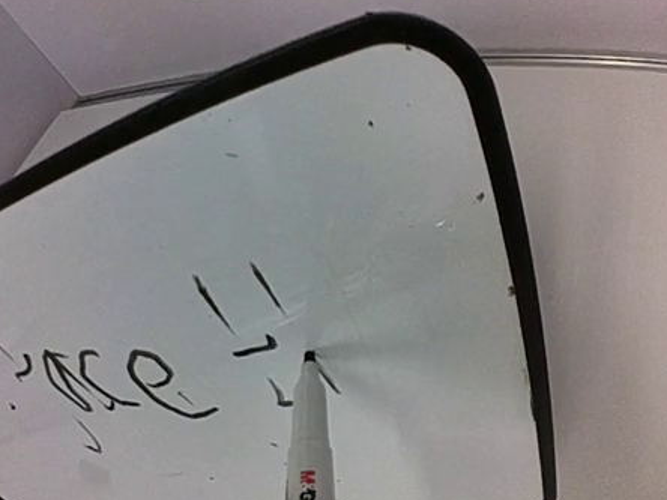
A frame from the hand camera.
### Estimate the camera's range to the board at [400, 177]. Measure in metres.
0.108m.

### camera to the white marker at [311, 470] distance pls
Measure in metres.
0.099m.

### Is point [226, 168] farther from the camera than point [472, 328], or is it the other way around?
Point [472, 328].

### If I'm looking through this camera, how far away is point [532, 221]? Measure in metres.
0.309m.

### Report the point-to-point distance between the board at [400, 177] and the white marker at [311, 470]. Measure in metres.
0.064m.

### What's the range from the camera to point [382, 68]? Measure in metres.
0.094m.

